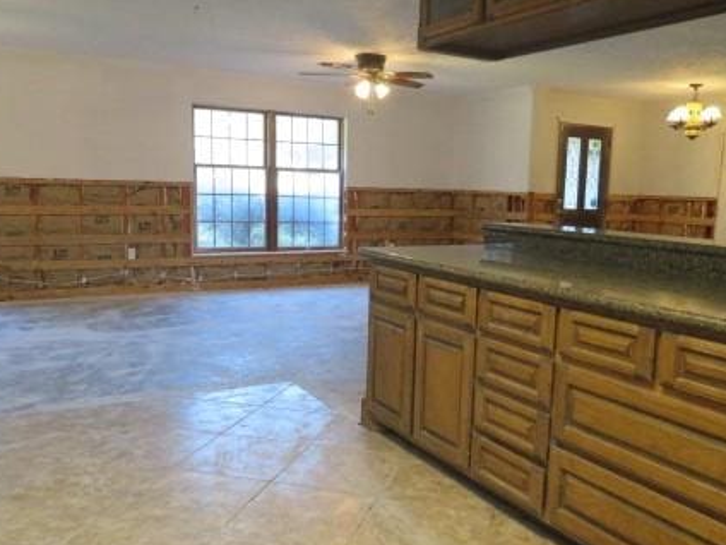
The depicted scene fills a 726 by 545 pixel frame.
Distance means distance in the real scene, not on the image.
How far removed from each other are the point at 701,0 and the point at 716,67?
4.71 m

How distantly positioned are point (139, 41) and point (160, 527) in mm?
5043

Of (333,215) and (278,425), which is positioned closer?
(278,425)

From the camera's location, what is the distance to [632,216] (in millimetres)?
9369

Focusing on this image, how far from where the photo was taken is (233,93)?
803cm

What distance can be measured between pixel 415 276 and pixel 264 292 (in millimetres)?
5193

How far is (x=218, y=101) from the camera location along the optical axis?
7983 mm

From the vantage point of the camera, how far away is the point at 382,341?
3.35m

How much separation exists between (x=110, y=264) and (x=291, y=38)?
3422 millimetres

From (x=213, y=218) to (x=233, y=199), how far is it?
338mm

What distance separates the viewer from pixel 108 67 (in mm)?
7409

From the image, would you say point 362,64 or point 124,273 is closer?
point 362,64

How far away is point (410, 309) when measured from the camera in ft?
10.2

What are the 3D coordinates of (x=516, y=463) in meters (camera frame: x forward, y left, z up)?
(2.52, -0.59, -0.73)

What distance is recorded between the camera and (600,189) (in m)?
9.07

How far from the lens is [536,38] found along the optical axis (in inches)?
128

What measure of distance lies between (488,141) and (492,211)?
952mm

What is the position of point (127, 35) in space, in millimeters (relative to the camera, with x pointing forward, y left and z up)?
(6057, 2024, 2050)

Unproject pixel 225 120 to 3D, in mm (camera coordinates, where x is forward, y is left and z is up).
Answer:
(8148, 1611, 1785)

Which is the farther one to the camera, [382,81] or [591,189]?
[591,189]

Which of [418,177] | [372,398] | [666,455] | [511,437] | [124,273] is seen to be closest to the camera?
[666,455]

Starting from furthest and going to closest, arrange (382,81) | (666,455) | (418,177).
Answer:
(418,177) > (382,81) > (666,455)

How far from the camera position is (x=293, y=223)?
28.5ft
